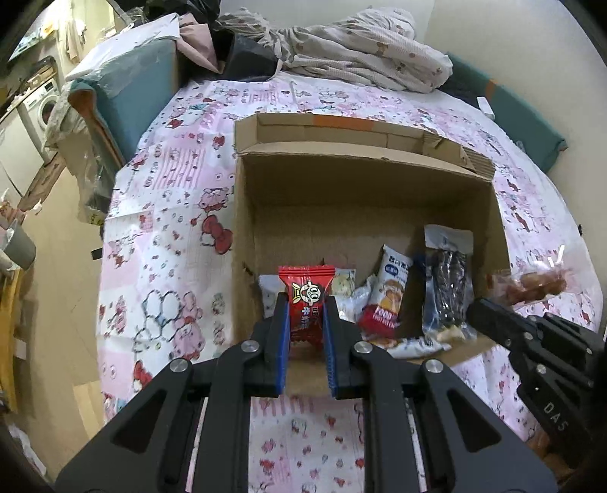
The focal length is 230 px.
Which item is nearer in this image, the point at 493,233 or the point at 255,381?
the point at 255,381

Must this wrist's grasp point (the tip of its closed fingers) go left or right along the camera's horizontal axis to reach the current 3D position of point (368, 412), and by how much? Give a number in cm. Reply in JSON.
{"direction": "right", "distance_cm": 1.9}

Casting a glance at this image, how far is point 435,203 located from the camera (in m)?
0.27

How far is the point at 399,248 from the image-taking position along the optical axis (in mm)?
279

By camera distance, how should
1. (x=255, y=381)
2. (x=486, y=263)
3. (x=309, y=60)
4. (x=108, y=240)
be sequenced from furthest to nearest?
(x=309, y=60), (x=108, y=240), (x=486, y=263), (x=255, y=381)

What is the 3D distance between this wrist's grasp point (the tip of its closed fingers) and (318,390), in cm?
8.0

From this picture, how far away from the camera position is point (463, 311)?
203mm

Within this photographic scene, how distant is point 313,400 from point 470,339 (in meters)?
0.18

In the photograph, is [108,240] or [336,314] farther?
[108,240]

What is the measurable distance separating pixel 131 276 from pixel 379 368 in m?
0.32

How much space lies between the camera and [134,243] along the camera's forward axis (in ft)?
0.92

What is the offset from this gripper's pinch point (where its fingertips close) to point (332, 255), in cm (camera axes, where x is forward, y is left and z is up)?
(13.7, -3.2, 2.1)

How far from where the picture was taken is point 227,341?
0.23 m

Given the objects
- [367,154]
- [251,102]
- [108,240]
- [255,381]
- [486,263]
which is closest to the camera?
[255,381]

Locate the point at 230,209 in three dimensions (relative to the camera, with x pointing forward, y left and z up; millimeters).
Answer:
(321, 106, 48)

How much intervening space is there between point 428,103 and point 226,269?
3.066ft

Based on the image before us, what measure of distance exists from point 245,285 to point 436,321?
190 millimetres

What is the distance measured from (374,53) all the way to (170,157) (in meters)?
0.83

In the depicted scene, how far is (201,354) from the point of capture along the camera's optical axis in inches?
8.53

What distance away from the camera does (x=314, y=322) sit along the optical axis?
0.11 meters

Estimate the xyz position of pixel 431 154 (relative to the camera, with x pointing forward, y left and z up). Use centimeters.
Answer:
(33.1, -21.2, 14.9)

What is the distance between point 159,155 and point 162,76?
1.061ft

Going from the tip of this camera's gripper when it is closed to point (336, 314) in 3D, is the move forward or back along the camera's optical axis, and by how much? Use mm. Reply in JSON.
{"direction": "back", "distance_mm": 29}

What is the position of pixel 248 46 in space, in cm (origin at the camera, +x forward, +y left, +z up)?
(58.5, 19.9, 68.9)

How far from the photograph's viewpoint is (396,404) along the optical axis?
0.05m

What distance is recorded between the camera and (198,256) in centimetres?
27.9

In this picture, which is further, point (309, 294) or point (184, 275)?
point (184, 275)
